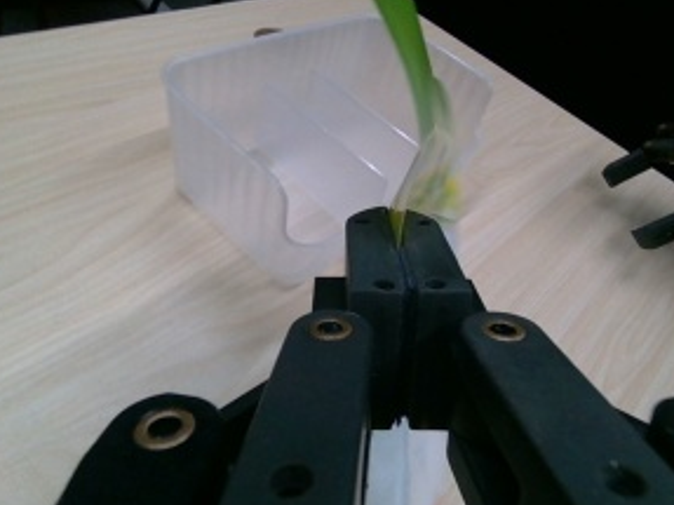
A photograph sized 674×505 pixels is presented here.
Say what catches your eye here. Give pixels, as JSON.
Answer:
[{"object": "thin green film", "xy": [416, 99]}]

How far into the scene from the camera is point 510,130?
549 mm

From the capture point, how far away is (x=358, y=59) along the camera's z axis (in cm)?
44.3

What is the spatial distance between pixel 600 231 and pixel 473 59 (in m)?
0.283

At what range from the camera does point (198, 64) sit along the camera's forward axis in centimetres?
32.6

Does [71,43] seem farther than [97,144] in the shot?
Yes

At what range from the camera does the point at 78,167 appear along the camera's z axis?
1.190ft

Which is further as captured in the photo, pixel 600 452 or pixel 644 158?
pixel 644 158

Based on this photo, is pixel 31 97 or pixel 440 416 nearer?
pixel 440 416

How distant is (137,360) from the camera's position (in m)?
0.284

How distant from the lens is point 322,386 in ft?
0.209

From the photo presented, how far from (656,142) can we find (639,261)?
0.369 ft

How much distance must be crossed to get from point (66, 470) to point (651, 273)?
18.36 inches

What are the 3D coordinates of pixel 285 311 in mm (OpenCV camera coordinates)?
(-33, 37, 327)

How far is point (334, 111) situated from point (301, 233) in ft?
0.358

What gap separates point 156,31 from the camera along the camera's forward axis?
0.500 metres

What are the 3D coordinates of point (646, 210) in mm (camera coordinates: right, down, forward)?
(320, -44, 514)

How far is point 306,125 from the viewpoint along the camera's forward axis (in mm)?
363
